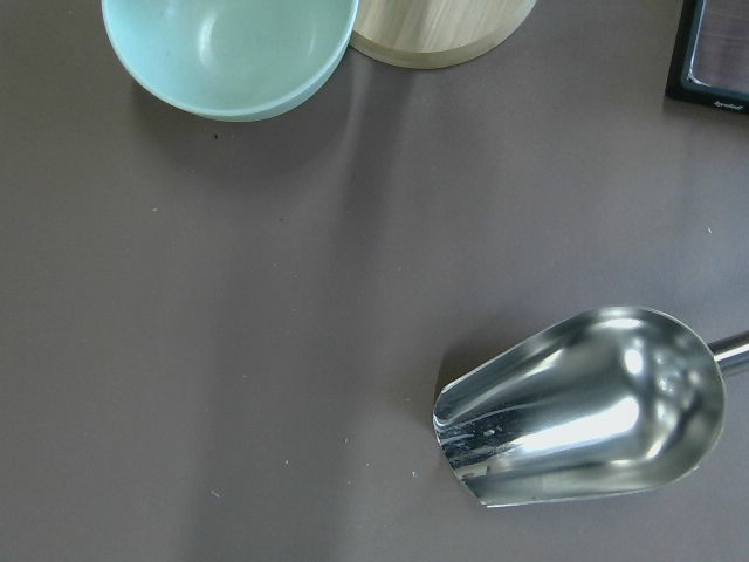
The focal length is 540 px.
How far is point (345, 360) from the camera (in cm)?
32.4
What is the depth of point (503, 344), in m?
0.32
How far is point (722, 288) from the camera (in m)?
0.32
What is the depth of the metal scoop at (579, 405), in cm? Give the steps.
Real size ≈ 15.2 cm
Edge pixels: (434, 426), (723, 385)
Apparent size = √((723 - 434)² + (426 - 385)²) = 292 px
Depth = focal length · real size / apparent size = 540 · 15.2 / 292 = 28.1 cm
